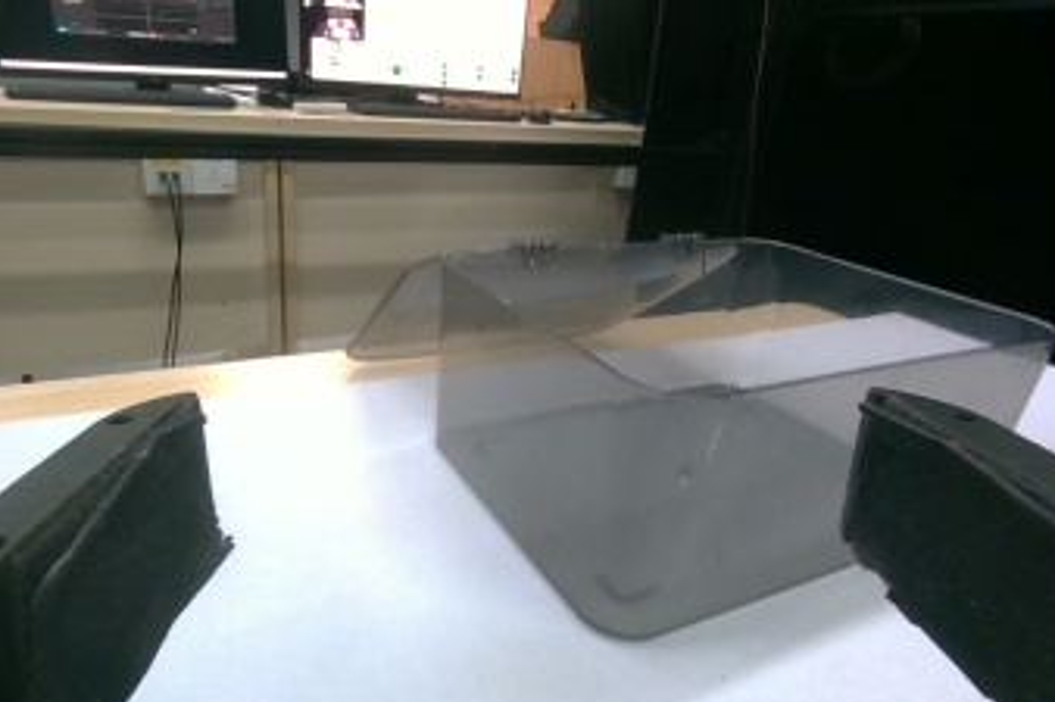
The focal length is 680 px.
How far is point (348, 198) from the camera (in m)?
1.501
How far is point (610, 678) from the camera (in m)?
0.225
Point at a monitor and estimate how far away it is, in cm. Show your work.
Pixel: (407, 48)
Opposite edges: (304, 48), (522, 48)
Size in the image = 522 - 304 = 218 px
Physical size: about 58.4 cm
Depth = focal length * physical size / size in the image = 680 * 58.4 / 218 = 182.2 cm
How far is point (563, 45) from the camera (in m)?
1.947
